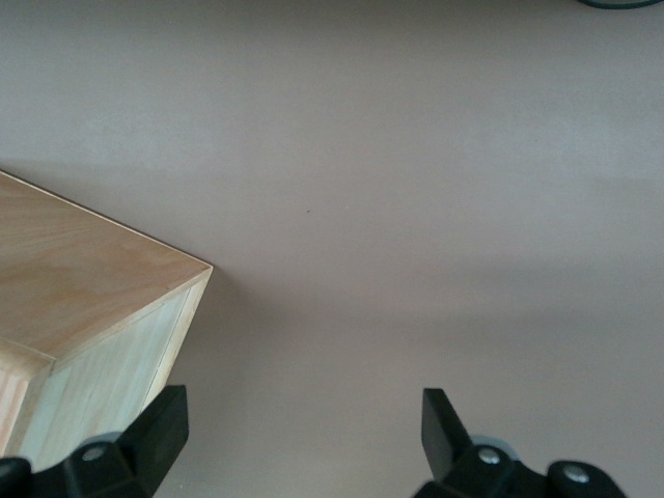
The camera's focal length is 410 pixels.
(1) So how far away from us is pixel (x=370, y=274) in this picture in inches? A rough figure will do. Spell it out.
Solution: Twenty-three inches
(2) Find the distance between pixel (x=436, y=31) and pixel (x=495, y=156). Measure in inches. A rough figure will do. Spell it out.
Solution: Seven inches
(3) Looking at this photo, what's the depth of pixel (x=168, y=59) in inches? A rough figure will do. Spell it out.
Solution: Twenty-one inches
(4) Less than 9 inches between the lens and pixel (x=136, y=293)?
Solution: No
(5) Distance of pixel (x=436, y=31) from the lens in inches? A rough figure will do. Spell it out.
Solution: Twenty-one inches
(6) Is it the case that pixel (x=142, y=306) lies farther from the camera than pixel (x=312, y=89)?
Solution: No
